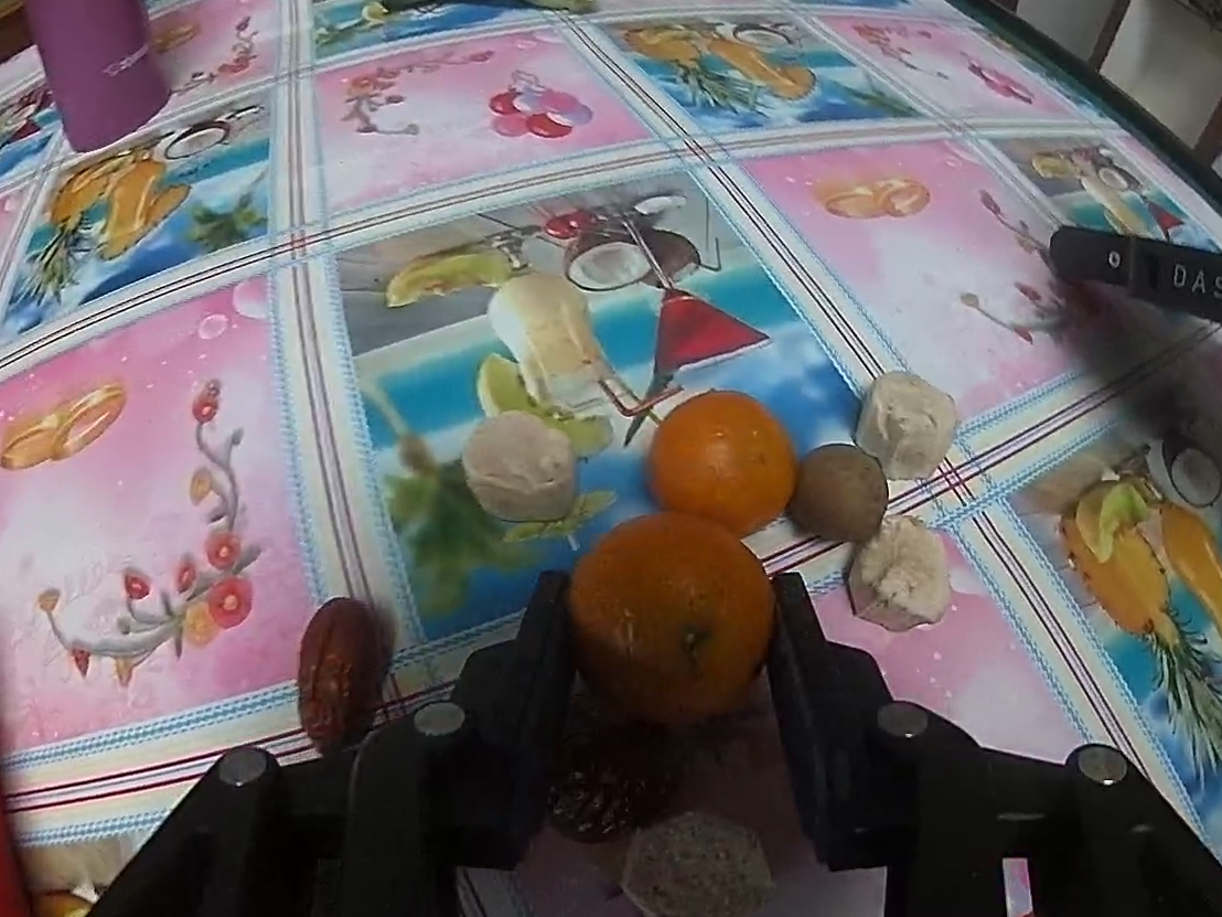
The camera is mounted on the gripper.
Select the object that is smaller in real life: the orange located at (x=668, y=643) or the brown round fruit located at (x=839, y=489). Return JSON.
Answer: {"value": "brown round fruit"}
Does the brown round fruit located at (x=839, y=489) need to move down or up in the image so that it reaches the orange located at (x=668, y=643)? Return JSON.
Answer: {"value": "down"}
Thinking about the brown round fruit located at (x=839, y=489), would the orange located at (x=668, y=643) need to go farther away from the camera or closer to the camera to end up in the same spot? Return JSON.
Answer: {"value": "farther"}
